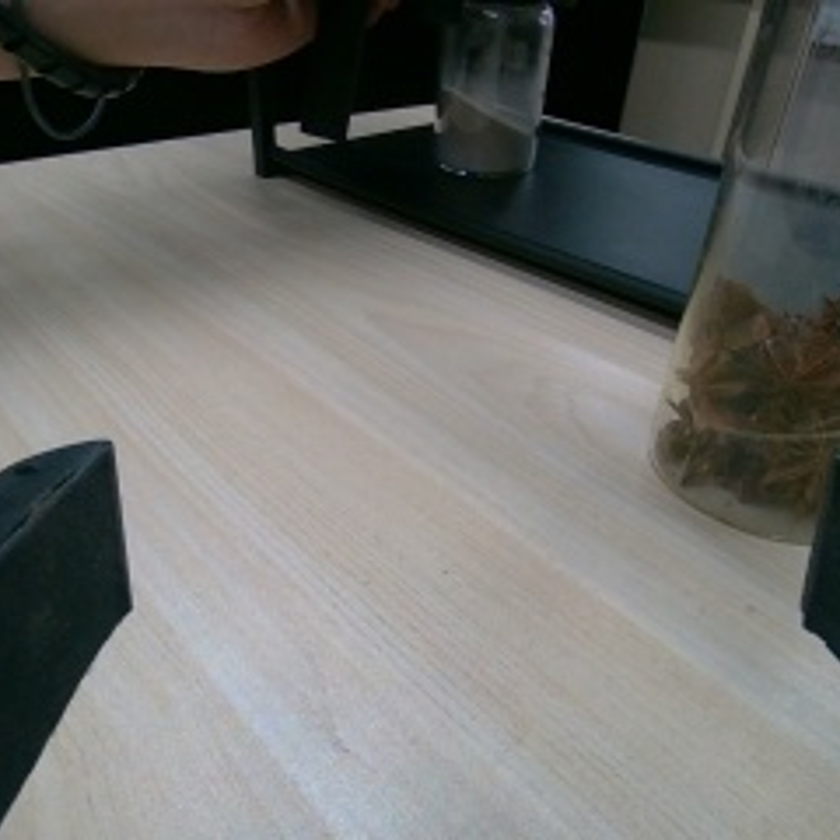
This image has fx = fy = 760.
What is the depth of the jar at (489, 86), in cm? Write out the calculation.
True size ≈ 5.4 cm
Endpoints: (442, 83), (543, 91)
Size in the image = √((543 − 442)² + (91 − 83)²) = 101 px
Depth = focal length × true size ÷ size in the image = 760 × 5.4 ÷ 101 = 40.6 cm
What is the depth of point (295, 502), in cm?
20.3
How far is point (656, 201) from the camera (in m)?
0.41
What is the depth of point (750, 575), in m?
0.19
